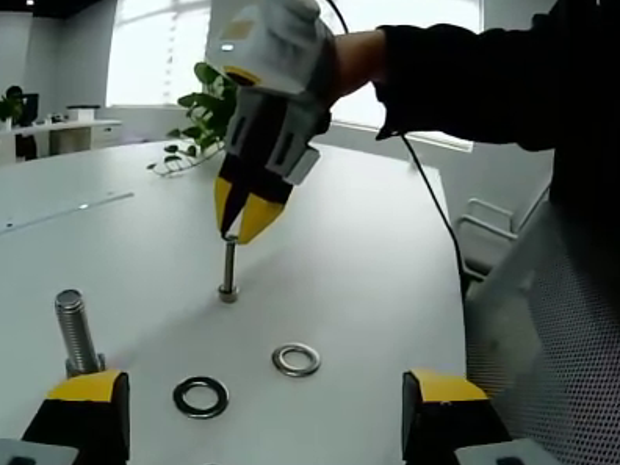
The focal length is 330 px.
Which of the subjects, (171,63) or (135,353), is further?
(171,63)

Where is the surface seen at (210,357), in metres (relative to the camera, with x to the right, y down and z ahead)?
(-0.071, 0.093, 0.224)

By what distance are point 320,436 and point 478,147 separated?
234.5 centimetres

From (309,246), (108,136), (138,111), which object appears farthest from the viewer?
(138,111)

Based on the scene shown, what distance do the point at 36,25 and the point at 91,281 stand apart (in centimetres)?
642.1

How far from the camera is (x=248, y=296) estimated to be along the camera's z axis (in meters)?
0.314

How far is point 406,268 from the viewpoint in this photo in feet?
1.458

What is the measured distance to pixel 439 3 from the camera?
1946 millimetres

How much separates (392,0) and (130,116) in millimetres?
3212

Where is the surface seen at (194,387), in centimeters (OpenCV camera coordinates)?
(-7.3, 10.4, 19.3)

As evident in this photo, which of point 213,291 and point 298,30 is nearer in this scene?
point 298,30

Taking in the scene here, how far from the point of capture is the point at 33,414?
0.412 ft

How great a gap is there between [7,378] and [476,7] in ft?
9.482

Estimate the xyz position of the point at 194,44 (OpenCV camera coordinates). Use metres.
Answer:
(-1.154, -2.026, 2.975)

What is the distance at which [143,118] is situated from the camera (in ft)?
11.115

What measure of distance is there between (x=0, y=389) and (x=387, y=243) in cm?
52.1

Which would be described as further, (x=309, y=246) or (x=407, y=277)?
(x=309, y=246)

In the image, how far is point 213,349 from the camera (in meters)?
0.234

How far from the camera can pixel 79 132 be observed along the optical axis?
2.845 metres

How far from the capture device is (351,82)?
24.9 centimetres

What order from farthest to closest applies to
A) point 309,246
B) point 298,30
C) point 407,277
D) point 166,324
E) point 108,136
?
point 108,136 → point 309,246 → point 407,277 → point 166,324 → point 298,30

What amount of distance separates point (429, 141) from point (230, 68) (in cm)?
227.2

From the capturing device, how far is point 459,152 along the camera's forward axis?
2131mm
